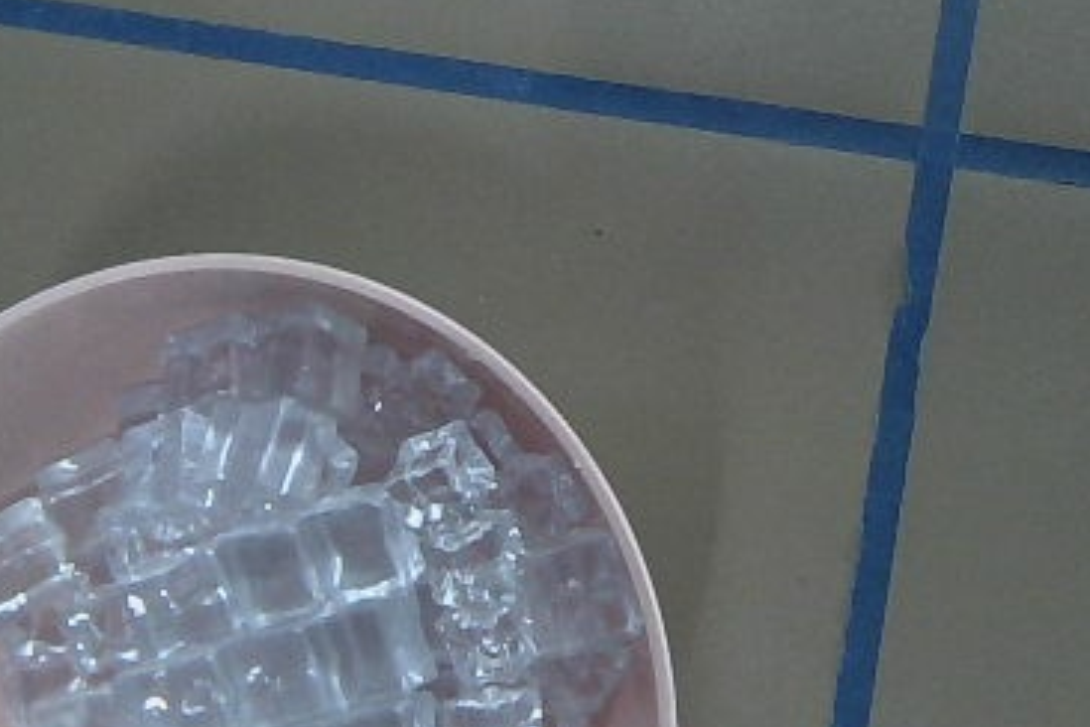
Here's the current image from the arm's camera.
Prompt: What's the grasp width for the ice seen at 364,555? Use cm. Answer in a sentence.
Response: The ice seen at 364,555 is roughly 2.3 centimetres across.

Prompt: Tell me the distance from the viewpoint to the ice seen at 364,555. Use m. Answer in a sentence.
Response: The ice seen at 364,555 has a depth from the camera of 0.329 metres.

